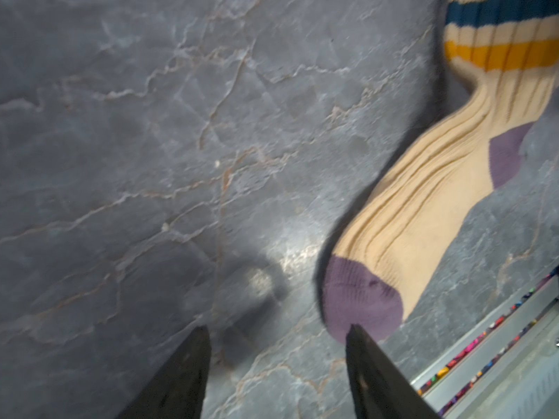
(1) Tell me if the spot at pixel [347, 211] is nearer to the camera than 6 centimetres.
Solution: No
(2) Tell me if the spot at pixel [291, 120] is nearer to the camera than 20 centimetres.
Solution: Yes
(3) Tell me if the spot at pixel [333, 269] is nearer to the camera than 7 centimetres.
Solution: No
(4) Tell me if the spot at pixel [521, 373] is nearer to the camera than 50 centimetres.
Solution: Yes
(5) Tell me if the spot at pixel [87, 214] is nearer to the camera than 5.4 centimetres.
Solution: No
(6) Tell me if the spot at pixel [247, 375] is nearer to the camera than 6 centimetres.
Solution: No
